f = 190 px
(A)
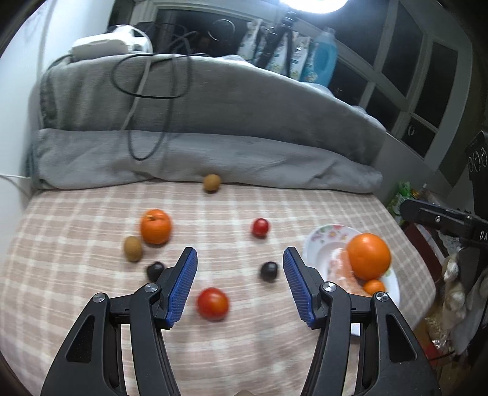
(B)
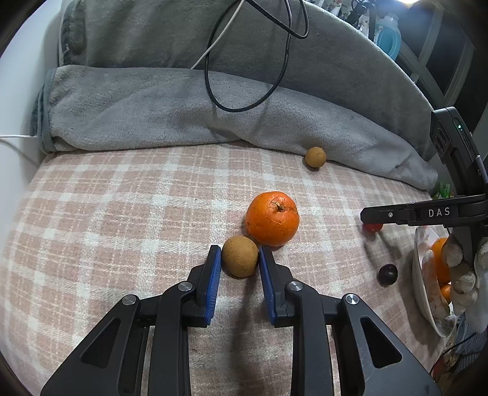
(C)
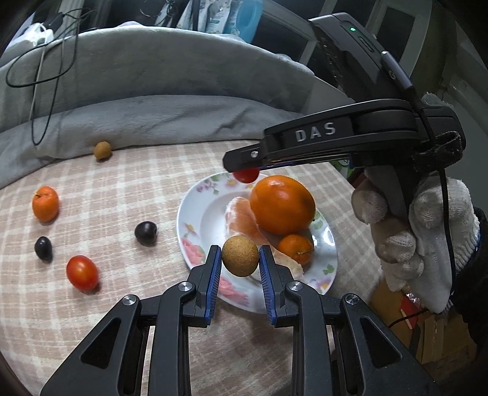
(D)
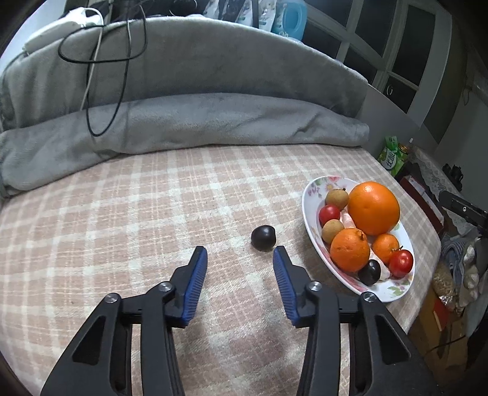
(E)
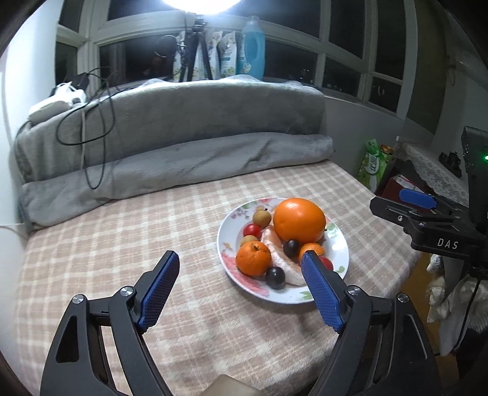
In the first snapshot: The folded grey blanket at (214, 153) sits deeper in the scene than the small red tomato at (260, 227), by 43 millimeters.
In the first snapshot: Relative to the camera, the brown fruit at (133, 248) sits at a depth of 174 millimeters.
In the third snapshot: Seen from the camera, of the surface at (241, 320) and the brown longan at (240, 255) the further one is the surface at (241, 320).
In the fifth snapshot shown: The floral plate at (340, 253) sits 224 millimeters from the camera.
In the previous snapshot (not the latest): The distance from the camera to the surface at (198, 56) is 209 millimeters.
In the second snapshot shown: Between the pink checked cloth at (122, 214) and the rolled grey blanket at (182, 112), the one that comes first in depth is the pink checked cloth.
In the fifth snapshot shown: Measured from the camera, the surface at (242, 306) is 194 millimeters away.
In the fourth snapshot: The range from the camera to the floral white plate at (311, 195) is 203 millimeters.
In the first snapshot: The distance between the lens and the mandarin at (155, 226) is 191 millimeters.
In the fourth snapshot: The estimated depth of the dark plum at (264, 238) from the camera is 168 millimeters.
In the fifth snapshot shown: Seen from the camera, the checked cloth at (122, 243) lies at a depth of 248 millimeters.
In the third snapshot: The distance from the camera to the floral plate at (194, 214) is 184 millimeters.
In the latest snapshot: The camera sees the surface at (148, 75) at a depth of 798 millimeters.
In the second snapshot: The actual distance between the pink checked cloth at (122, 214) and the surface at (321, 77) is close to 273 millimeters.
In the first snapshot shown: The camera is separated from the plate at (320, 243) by 241 millimeters.
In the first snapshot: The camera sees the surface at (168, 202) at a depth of 258 millimeters.
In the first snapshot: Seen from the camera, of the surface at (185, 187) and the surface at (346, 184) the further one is the surface at (346, 184).
